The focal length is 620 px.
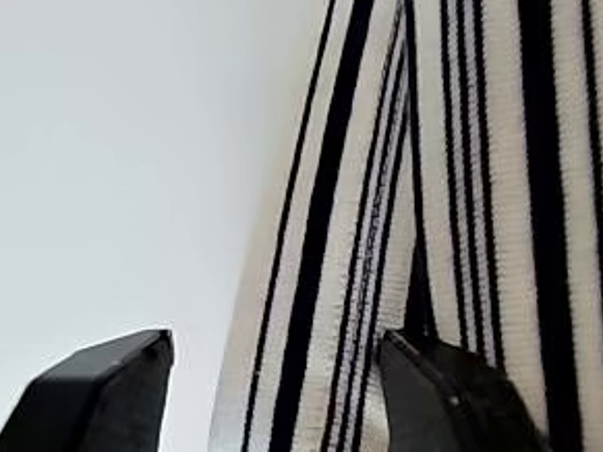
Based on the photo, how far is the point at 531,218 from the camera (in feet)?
0.290

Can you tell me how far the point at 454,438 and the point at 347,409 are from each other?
0.112 feet

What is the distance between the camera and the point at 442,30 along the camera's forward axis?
102mm

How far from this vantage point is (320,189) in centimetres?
11.0

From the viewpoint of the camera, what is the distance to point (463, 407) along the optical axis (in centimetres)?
6.8

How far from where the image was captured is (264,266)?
11.2cm

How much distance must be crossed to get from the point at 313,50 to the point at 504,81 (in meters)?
0.046

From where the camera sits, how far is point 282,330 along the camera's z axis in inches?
4.19

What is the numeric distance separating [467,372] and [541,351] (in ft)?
0.043

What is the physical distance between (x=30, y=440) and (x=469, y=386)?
0.050 meters

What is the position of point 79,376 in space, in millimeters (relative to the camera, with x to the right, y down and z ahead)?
(-26, 18, 72)

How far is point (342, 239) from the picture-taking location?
10.6 centimetres

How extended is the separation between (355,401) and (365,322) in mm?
13

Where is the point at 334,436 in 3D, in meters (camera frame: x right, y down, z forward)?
(0.005, 0.034, 0.097)

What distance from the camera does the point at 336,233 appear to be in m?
0.107

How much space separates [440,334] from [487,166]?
25mm

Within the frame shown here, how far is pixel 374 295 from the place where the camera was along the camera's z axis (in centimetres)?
10.0

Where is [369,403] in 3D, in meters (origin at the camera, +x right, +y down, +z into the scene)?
(0.011, 0.028, 0.096)
